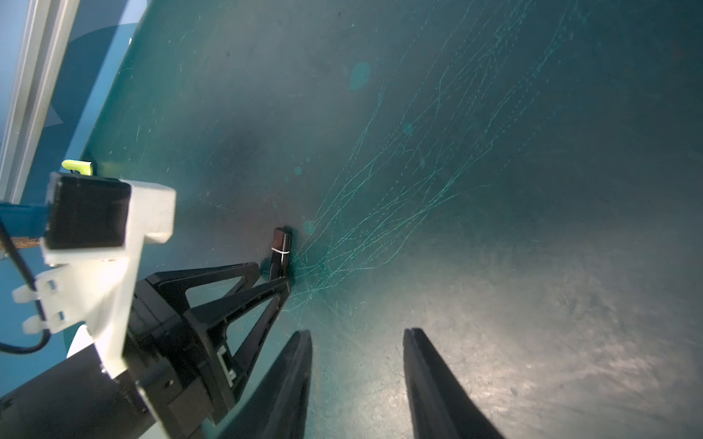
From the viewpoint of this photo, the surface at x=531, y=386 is 135 millimetres away.
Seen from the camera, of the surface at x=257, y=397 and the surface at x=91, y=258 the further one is the surface at x=91, y=258.
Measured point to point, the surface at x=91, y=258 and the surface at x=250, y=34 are 220 millimetres apart.
